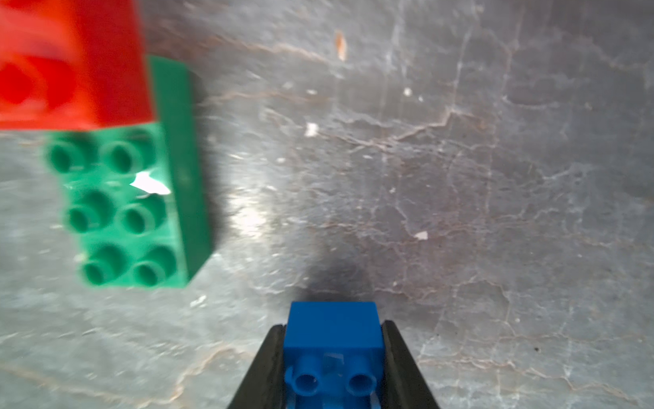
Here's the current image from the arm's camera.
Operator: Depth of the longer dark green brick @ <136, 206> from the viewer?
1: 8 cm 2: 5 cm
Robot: 1
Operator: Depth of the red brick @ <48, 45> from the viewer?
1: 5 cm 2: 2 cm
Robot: 1
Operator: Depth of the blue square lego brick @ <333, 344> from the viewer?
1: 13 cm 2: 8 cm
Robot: 2
